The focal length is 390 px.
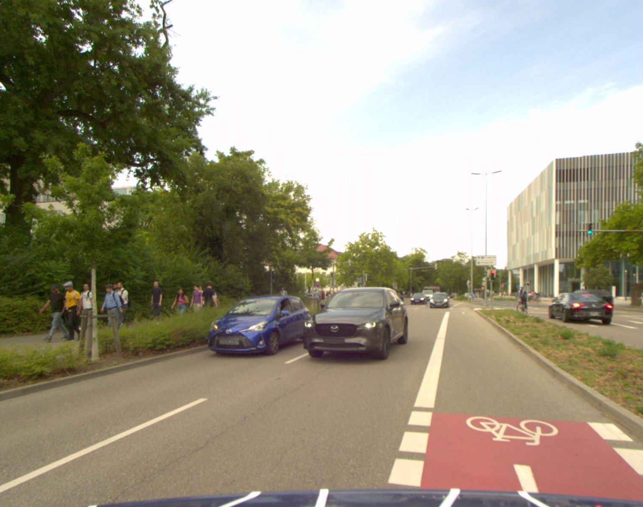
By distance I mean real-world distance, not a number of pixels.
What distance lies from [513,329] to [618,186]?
3187 inches

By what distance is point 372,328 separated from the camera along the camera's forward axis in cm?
832

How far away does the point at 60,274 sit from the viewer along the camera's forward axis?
13.3 meters

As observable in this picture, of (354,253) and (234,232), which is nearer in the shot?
(234,232)

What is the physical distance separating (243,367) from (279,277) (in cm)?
2477

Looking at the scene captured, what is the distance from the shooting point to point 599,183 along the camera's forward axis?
7637 centimetres

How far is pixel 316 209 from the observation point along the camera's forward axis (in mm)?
32309

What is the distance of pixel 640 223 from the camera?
106ft

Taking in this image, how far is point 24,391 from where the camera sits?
6.46m

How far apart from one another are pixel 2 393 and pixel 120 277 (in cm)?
1068

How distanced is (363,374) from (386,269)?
57.1 m

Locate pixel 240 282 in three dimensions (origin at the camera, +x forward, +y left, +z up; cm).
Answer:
(2600, 548, -201)

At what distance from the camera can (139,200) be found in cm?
878

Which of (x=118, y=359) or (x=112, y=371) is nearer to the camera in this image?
(x=112, y=371)

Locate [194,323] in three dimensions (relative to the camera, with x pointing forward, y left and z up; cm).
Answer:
(1094, 365, -203)

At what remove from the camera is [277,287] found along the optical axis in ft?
108

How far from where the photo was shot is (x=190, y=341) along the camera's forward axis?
34.1ft

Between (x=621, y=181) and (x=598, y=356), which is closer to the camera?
(x=598, y=356)

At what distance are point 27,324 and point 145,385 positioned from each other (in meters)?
8.04

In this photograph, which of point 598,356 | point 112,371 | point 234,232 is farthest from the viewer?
point 234,232

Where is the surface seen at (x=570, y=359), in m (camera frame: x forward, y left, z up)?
(8.00, -5.29, -2.28)

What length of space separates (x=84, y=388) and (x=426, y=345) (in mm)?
8791

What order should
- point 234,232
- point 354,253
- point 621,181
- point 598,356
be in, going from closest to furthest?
1. point 598,356
2. point 234,232
3. point 354,253
4. point 621,181
